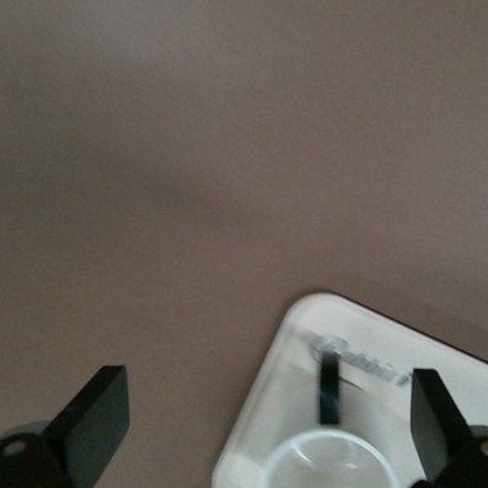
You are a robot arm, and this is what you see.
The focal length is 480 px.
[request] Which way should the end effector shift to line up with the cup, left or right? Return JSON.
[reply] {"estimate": "right"}
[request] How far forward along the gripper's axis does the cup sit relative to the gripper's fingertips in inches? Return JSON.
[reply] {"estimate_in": 9.1}
